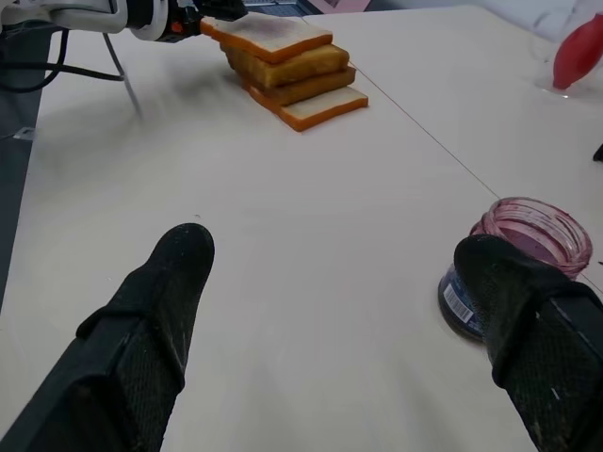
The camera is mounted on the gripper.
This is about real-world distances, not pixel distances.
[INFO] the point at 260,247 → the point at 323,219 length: 6 centimeters
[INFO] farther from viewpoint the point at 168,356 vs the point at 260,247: The point at 260,247
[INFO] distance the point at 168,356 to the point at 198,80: 46 centimeters
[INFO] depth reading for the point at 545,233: 20 centimeters
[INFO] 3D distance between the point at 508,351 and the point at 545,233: 15 centimeters
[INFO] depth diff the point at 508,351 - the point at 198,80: -39 centimeters
